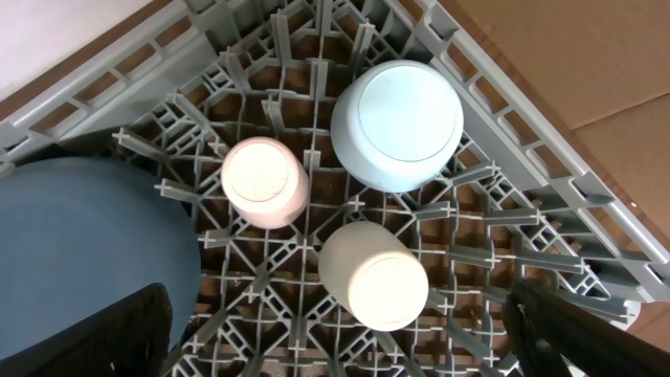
Which one, the pink cup at pixel (264, 176) or the white cup at pixel (371, 271), is not the leftmost of the two?
Answer:
The white cup
If the image were wrongly displayed as its mirror image, which way would one look from the pink cup at pixel (264, 176) to find the white cup at pixel (371, 271), right or left?
Answer:
Left
With y measured upward from the image's bottom edge, which of the white cup at pixel (371, 271) or the pink cup at pixel (264, 176) comes first when sorting by y ascending?
Answer:
The white cup
